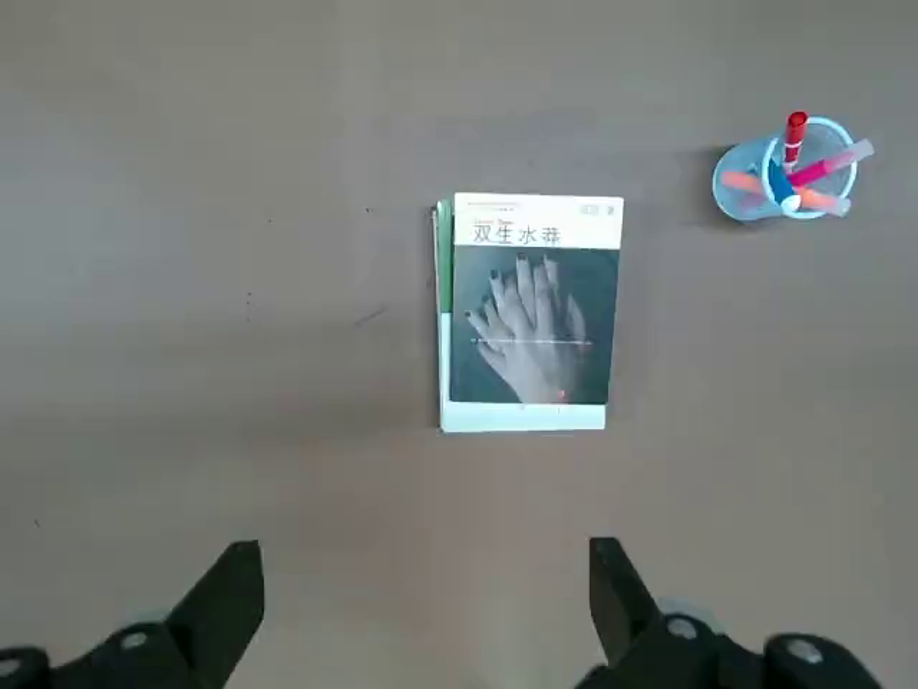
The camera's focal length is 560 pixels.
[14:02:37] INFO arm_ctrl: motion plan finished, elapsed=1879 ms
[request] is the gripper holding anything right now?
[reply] no, nothing
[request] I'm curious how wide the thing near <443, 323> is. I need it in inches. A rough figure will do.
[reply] Approximately 7 inches.
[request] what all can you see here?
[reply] a small stack of books, a light blue cup with colorful markers in it, a grayish tabletop and two black gripper fingers.
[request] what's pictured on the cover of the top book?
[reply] pale overlapping hands
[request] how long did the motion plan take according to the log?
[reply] 1879 ms
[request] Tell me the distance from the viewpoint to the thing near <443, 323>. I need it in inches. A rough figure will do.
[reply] It's roughly 23 inches from the lens.
